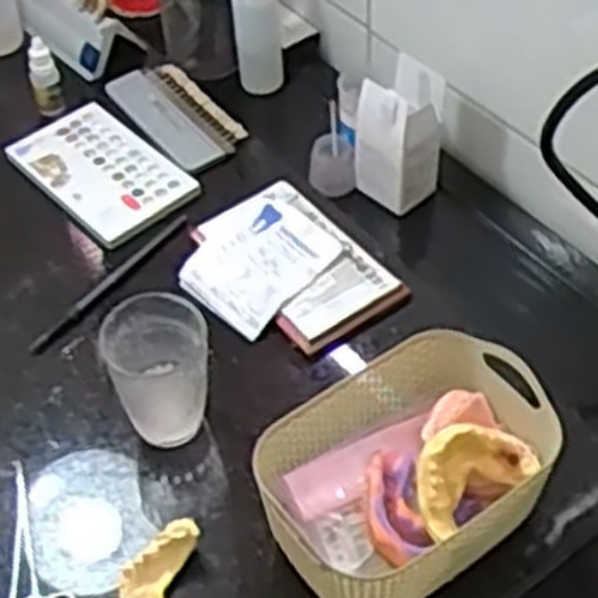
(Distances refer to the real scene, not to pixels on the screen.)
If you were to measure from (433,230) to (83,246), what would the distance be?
0.953 feet

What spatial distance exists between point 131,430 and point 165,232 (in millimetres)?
191

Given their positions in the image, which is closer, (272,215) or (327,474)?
(327,474)

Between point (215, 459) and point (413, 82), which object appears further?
point (413, 82)

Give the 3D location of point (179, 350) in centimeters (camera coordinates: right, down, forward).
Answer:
(-7.9, 3.4, 70.8)

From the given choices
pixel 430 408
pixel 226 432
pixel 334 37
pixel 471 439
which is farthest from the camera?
pixel 334 37

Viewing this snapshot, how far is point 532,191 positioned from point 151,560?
444 mm

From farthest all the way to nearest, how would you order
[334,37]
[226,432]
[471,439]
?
[334,37] → [226,432] → [471,439]

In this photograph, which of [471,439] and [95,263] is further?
[95,263]

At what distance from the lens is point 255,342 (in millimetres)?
782

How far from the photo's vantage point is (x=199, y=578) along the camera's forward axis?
2.195 ft

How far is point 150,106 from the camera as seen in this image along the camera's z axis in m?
0.964

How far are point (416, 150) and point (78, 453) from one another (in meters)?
0.345

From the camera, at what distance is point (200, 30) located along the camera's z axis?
989mm

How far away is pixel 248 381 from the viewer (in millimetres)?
776

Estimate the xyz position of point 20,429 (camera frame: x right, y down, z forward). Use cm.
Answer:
(-19.3, 9.1, 74.0)

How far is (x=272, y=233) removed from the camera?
81.5 cm

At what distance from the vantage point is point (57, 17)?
3.530 ft

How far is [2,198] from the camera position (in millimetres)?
905

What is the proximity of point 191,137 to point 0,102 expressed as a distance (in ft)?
0.671

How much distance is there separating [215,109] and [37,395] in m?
0.323

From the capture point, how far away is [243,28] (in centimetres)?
95.0

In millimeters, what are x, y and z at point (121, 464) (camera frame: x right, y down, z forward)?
(-121, 113, 729)
